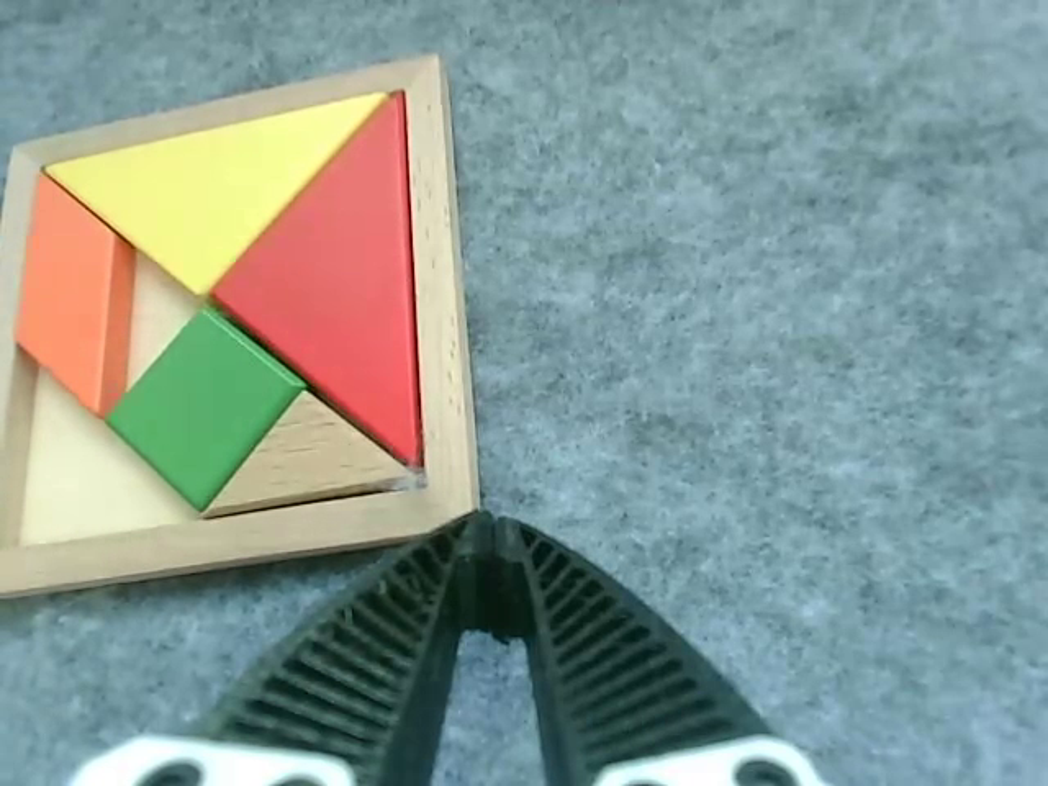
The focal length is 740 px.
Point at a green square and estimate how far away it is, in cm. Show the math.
Location: (205, 402)
Endpoints: (153, 465), (255, 344)
Span in the image = sqrt((255 - 153)**2 + (465 - 344)**2) = 158 px
Actual span ~ 3.3 cm
Depth = focal length * actual span / span in the image = 740 * 3.3 / 158 = 15.5 cm
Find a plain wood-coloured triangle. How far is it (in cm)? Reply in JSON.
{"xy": [303, 460], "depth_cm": 15.2}
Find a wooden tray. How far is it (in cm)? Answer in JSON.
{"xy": [439, 295], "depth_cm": 15.9}
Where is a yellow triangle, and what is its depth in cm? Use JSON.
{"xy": [215, 182], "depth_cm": 17.8}
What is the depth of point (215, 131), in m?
0.184
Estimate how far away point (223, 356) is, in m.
0.163
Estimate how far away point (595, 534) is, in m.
0.145
